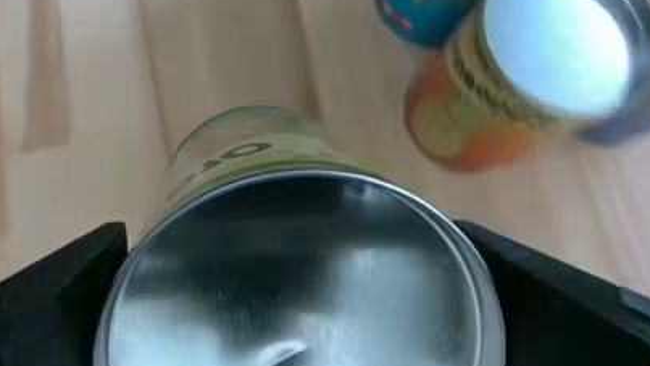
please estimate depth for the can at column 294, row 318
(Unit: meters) ~0.094 m.
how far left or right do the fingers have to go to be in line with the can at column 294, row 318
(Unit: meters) Left: 0.004 m.
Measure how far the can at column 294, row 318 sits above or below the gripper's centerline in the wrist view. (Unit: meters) Down: 0.003 m.
